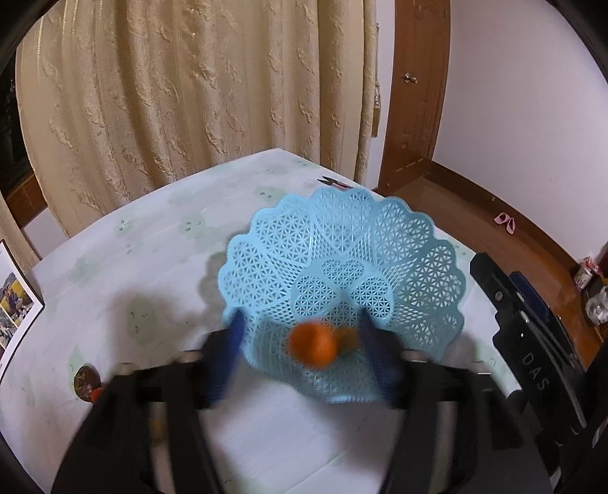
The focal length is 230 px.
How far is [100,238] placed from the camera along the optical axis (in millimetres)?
301

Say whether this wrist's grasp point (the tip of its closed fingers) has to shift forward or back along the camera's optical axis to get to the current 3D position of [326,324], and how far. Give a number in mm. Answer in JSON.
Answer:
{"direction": "forward", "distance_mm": 79}

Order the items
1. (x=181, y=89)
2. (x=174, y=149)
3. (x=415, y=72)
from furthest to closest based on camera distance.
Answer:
1. (x=415, y=72)
2. (x=174, y=149)
3. (x=181, y=89)

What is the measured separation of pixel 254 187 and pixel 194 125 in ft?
1.166

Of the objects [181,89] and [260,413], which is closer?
[260,413]

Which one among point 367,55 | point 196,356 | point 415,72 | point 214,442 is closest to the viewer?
point 196,356

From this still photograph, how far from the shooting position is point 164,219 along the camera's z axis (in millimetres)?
334

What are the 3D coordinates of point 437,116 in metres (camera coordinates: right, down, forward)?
(1.256, -1.239, 1.633)

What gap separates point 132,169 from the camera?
0.518 metres

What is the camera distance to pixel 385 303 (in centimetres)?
22.3

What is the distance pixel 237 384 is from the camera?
17.1 cm

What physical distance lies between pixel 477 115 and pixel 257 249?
2.324 meters

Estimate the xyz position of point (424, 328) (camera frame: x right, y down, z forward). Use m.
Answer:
(0.106, 0.068, 0.175)

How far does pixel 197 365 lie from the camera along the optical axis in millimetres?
72

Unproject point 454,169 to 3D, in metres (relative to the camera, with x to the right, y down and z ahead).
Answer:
(1.517, -0.807, 1.865)

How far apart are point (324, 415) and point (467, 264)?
0.850ft

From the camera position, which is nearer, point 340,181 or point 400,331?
point 400,331

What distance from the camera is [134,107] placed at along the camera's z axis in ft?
1.341

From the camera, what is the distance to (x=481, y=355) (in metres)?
0.170

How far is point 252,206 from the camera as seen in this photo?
13.85 inches

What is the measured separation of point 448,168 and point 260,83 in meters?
2.097

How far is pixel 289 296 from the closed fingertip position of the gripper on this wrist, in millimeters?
104

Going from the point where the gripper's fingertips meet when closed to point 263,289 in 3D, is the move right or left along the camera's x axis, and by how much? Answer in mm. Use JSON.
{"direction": "left", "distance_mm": 36}

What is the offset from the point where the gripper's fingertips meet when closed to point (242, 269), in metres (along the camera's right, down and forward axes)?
(-0.054, -0.018, 0.079)

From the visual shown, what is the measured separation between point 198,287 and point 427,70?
1.978 meters

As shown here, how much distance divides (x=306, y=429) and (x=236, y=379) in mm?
72

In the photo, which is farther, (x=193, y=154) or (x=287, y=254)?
(x=193, y=154)
